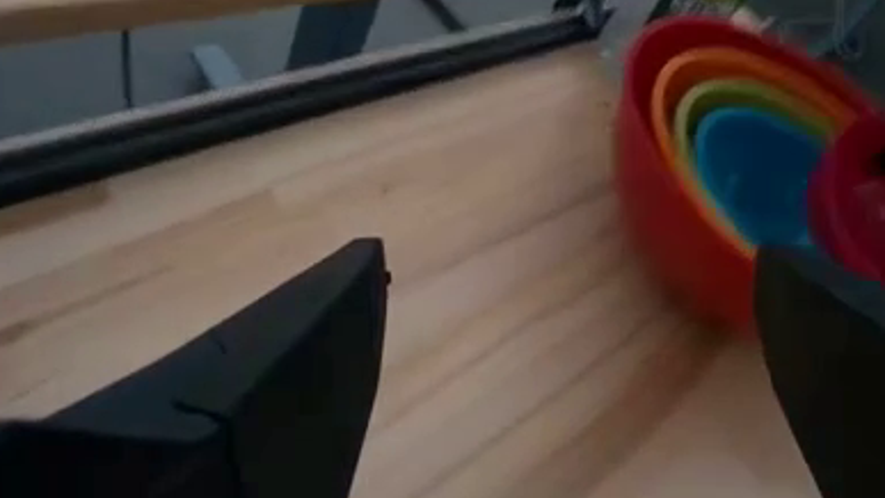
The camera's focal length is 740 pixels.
1. What is the distance between the camera and the black frame rail at pixel (172, 122)?
0.416 meters.
2. How far apart sideways are the gripper tips and the black frame rail at pixel (172, 122), and in what direction?
Left 0.207 meters.
